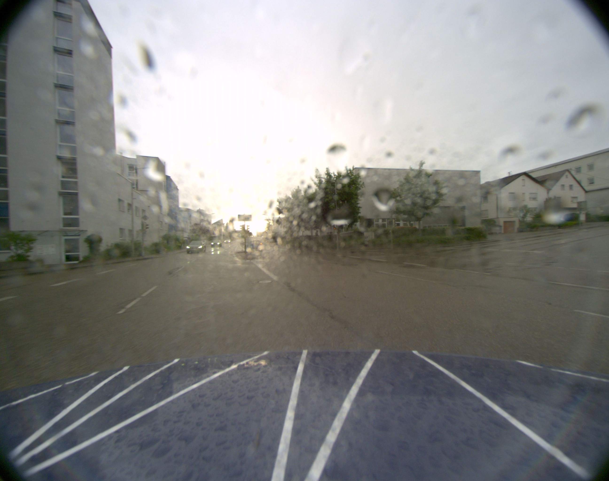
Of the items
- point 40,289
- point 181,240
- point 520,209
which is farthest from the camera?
point 520,209

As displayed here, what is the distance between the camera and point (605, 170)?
49.4m

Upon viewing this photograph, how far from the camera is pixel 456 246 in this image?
2349 cm

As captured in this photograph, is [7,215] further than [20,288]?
Yes

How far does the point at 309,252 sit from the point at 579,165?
76.3m

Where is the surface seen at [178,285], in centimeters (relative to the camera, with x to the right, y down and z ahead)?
(-474, 159, 800)

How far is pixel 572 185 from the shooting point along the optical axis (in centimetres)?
4719

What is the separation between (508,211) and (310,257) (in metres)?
42.5

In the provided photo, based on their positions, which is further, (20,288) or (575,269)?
(575,269)

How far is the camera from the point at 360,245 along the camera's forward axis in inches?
976

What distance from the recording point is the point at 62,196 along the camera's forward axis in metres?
16.7

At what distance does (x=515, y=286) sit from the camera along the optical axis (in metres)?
7.37

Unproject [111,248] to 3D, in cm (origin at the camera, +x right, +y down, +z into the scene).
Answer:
(-1869, 49, 2057)

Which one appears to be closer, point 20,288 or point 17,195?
point 20,288

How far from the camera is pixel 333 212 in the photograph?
25.4 m

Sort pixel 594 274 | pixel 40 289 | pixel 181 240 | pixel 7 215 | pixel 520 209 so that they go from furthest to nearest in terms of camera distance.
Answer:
pixel 520 209 → pixel 181 240 → pixel 7 215 → pixel 594 274 → pixel 40 289

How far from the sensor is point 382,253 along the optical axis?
819 inches

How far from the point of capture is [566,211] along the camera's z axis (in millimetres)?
46962

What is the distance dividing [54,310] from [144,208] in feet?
106

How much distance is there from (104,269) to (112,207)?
1221 cm

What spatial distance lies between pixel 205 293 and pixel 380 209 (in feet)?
104

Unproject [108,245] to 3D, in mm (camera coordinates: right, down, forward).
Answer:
(-18494, 235, 20090)

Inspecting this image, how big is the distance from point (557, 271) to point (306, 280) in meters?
11.2
